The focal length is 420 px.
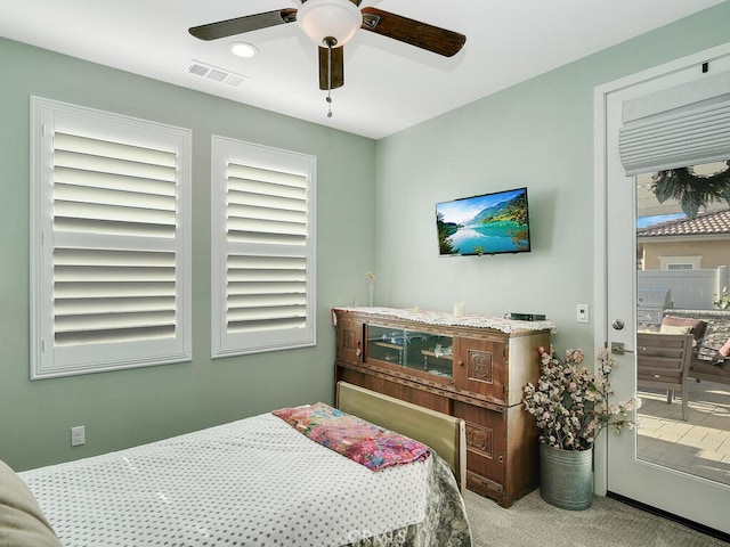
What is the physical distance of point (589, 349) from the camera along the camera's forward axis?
275 cm

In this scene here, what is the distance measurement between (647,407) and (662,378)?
0.63 ft

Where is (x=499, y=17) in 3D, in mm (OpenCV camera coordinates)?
(744, -1421, 2354)

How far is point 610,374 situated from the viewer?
268 cm

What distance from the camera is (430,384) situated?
10.1 ft

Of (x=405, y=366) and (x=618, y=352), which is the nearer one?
(x=618, y=352)

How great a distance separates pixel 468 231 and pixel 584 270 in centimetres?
88

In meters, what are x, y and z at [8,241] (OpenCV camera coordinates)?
(-2.19, -0.20, 2.61)

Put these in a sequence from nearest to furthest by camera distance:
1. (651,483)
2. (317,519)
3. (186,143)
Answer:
(317,519) → (651,483) → (186,143)

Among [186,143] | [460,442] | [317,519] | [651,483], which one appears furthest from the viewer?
[186,143]

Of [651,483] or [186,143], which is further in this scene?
[186,143]

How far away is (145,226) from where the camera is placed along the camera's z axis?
9.97 feet

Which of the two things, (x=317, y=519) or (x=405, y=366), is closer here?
(x=317, y=519)

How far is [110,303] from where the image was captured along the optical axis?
2.90m

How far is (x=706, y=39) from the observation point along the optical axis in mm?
2293

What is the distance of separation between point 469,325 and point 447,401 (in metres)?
0.60

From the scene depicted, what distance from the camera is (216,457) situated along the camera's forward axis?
1896 millimetres

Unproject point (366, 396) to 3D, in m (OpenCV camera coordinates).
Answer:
(0.01, 0.73, 2.54)

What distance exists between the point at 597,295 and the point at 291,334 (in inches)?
95.1

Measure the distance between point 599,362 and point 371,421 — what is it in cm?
150

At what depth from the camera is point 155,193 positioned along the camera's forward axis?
3.09 metres

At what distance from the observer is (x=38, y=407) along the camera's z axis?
2697 mm

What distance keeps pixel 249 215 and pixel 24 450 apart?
216 centimetres
